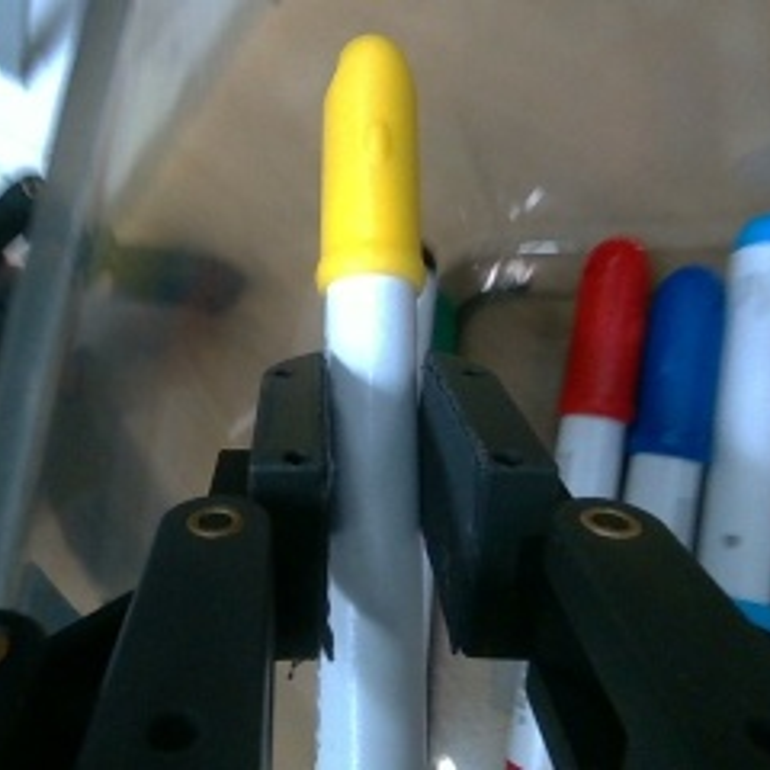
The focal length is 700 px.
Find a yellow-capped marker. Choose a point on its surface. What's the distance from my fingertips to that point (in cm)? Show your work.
Where the fingertips would meet: pixel (358, 425), depth ≈ 11.2 cm
Yellow-capped marker: pixel (370, 168), depth ≈ 11.2 cm
Forward = object depth - fingertip depth = 11.2 - 11.2 = 0.0 cm
Right of the fingertips ≈ 0.2 cm
Down from the fingertips ≈ -4.1 cm
Distance = √(forward² + right² + down²) = √(0.0² + 0.2² + (-4.1)²) = 4.1 cm
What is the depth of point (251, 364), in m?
0.23
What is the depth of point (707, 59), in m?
0.19
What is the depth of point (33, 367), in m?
0.10
